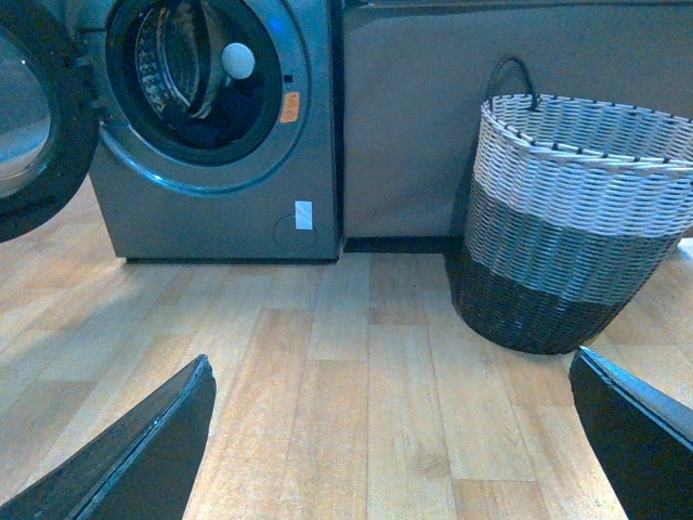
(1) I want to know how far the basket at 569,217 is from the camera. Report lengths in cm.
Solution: 70.1 centimeters
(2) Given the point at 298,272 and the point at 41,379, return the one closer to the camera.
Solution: the point at 41,379
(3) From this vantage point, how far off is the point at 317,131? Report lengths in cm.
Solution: 92.6 centimeters
